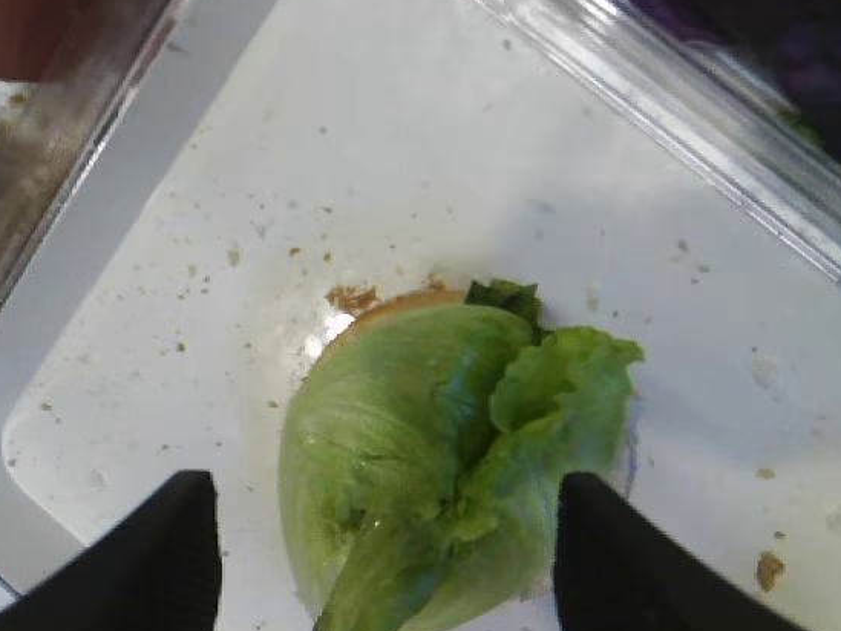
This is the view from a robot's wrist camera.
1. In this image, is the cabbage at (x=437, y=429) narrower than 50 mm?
nope
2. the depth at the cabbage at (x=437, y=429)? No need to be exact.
7 in
